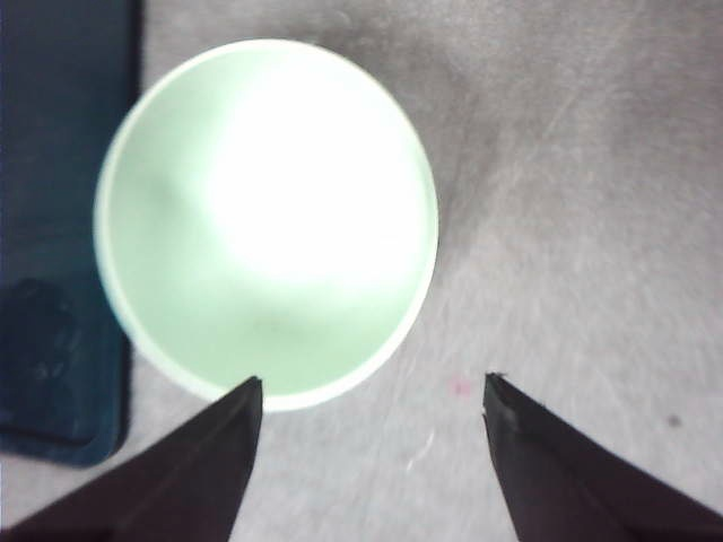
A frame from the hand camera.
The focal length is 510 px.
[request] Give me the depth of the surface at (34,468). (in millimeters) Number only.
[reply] 288
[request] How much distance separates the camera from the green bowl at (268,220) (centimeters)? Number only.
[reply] 25.2
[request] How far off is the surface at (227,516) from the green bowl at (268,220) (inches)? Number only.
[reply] 6.7
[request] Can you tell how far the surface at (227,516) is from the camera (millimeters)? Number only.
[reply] 101
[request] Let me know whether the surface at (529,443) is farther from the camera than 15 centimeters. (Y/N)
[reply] N
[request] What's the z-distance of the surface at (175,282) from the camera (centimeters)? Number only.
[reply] 23.5
